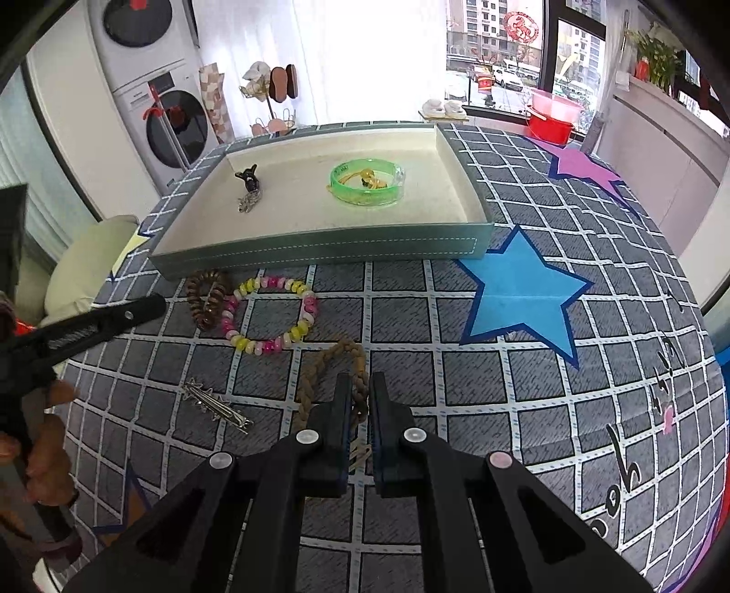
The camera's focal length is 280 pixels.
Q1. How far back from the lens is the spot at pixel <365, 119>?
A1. 60.5 inches

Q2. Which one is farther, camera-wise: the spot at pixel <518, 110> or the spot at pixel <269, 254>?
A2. the spot at pixel <518, 110>

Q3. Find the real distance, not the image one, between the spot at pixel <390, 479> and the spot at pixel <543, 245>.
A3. 9.1 inches

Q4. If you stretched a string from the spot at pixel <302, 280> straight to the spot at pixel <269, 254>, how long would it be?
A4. 1.3 inches

